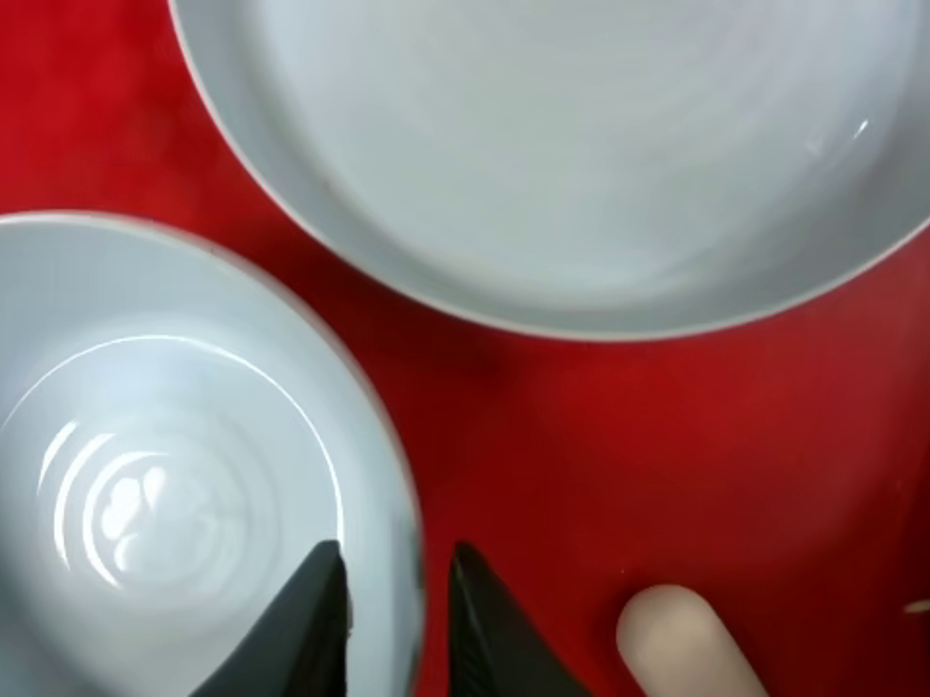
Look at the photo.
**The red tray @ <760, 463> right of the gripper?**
yes

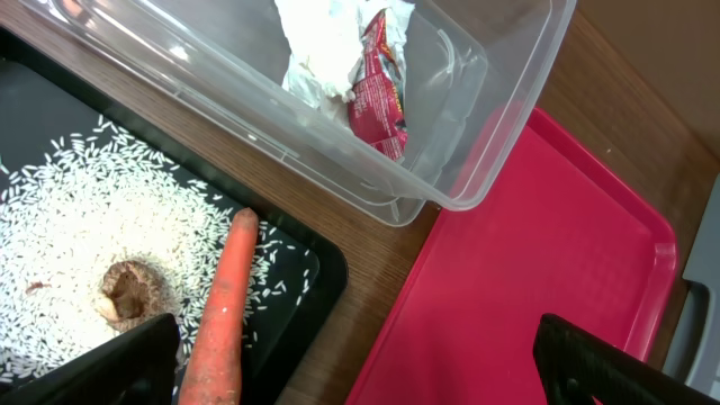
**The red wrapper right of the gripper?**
yes

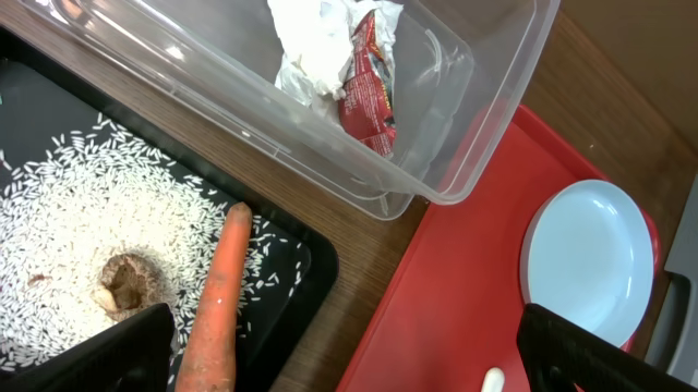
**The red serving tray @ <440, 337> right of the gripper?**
yes

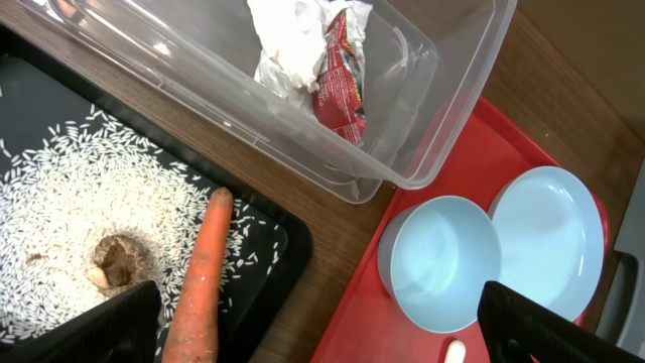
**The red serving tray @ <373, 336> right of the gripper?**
yes

